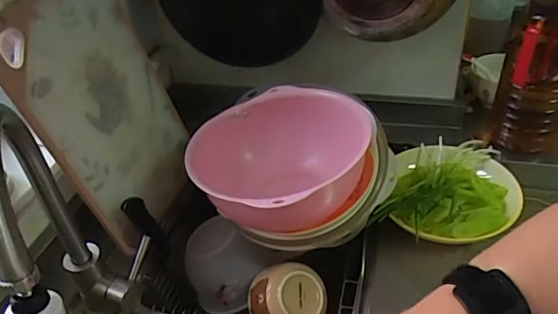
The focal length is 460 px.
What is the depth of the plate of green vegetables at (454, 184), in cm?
68.4
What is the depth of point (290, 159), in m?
0.585
